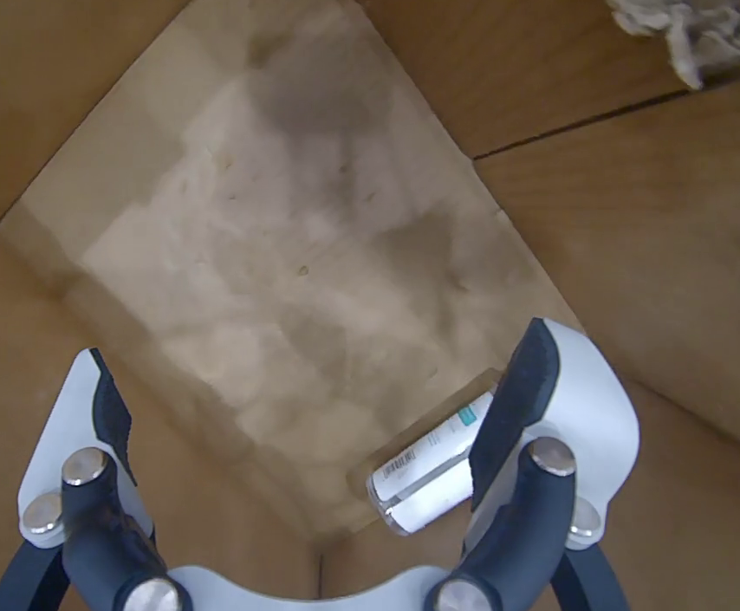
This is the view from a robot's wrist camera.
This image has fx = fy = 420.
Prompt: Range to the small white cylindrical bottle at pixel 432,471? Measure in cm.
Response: Estimated at 22.9 cm.

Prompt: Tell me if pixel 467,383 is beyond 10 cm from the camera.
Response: yes

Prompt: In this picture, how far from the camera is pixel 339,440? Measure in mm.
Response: It's roughly 256 mm from the lens.

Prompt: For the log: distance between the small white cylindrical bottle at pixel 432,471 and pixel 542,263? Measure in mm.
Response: 125 mm or so.

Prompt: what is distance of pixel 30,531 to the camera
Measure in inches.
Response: The depth is 2.7 in.

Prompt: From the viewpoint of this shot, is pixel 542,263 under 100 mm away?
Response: no

